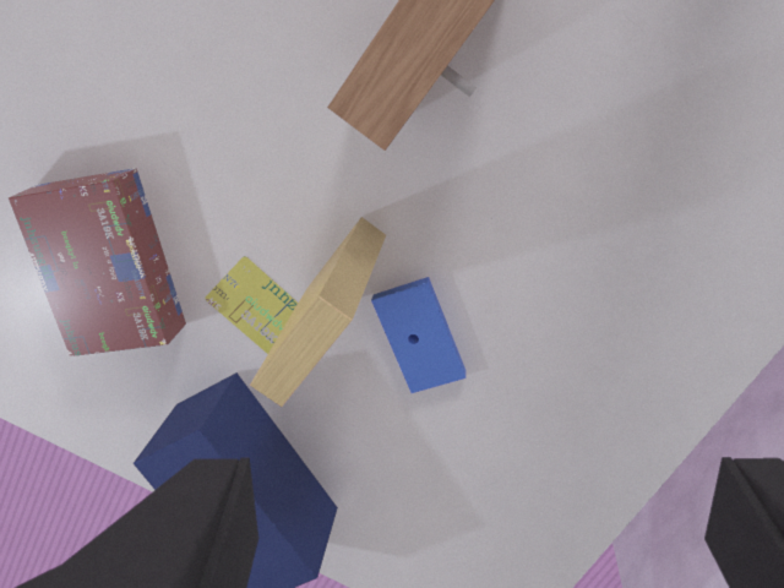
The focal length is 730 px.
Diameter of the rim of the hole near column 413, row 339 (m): 0.009
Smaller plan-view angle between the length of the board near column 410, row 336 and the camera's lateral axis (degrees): 68
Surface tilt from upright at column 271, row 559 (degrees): 90
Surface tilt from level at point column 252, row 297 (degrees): 0
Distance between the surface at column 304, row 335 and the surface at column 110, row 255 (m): 0.207
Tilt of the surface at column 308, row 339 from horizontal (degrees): 0
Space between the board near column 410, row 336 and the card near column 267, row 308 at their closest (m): 0.048
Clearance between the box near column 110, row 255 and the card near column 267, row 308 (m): 0.022
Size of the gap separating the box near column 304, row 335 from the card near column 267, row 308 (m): 0.014
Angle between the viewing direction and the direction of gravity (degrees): 24
